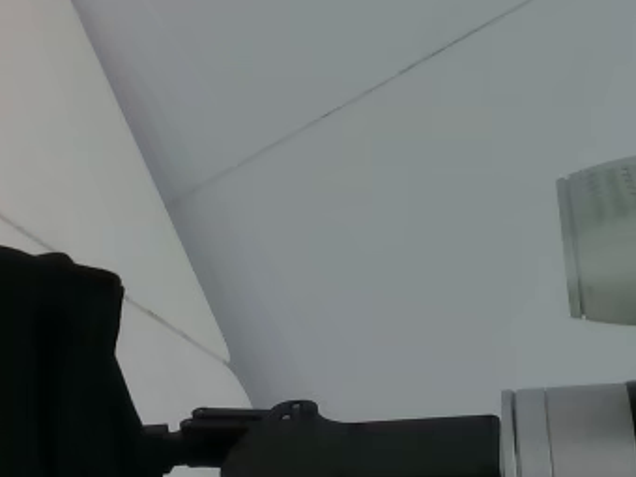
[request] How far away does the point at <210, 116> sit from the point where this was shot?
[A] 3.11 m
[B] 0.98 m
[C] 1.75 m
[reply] B
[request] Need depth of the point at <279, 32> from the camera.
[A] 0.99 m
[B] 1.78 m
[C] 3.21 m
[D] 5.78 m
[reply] A
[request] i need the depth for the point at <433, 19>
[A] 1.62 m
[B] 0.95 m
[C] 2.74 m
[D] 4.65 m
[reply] B
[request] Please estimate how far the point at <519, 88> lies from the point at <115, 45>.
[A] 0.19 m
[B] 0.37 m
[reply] B
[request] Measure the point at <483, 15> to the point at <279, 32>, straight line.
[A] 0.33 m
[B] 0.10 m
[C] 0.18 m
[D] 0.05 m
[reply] C
